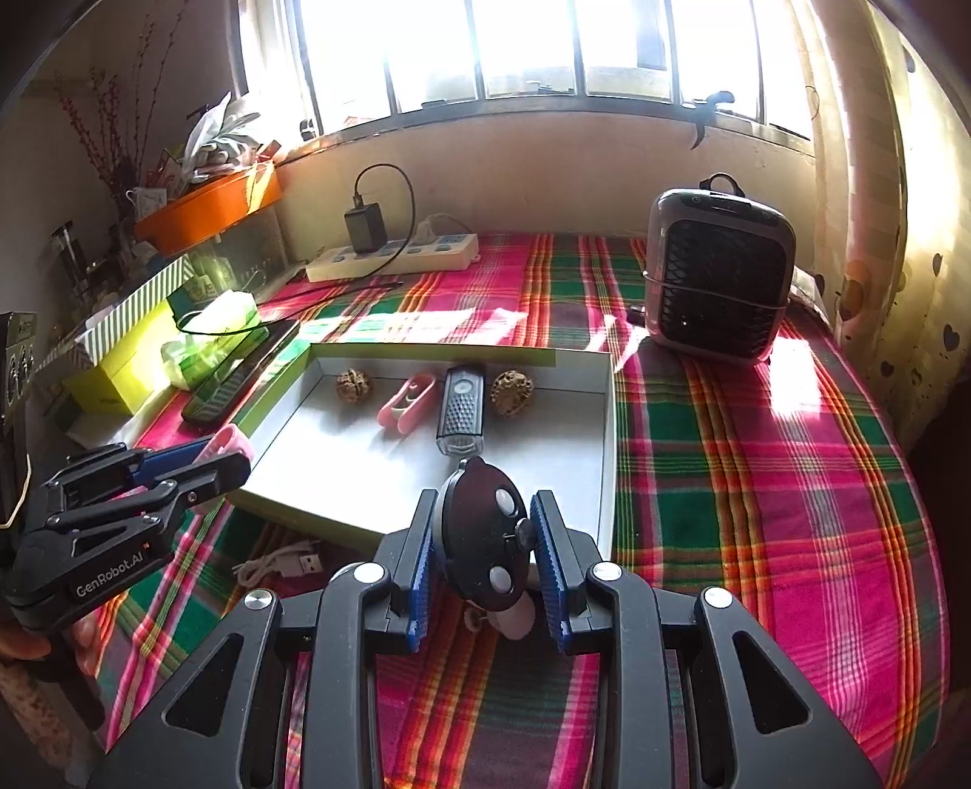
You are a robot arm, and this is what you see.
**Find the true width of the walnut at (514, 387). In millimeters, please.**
28 millimeters.

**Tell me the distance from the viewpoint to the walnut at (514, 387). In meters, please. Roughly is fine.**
0.23 meters.

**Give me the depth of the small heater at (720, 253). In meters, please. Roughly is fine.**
0.21 meters.

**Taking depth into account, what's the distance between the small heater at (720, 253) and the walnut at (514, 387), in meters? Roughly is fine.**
0.18 meters.

